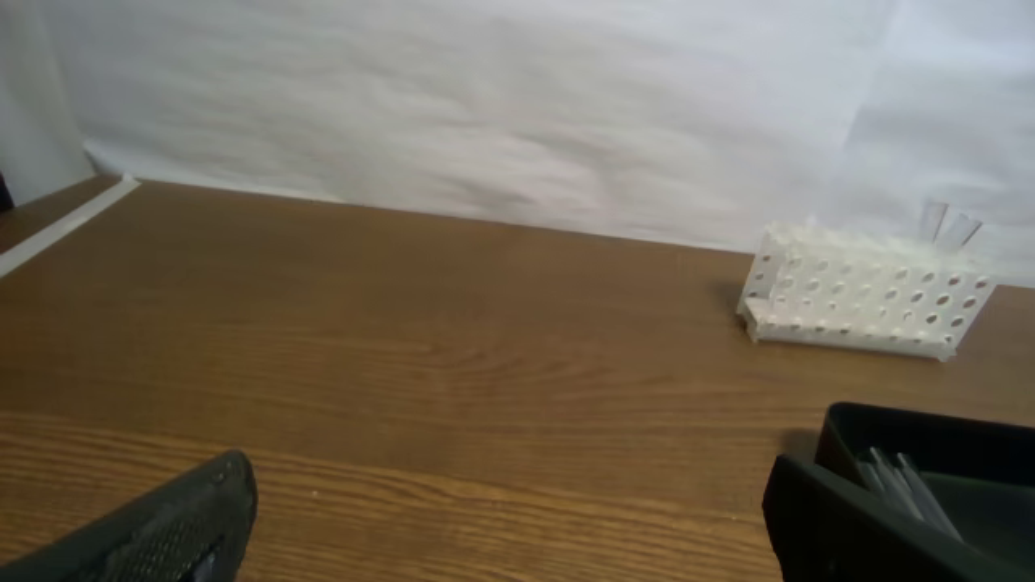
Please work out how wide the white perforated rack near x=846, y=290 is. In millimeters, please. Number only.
97
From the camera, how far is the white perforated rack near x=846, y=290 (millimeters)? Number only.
444
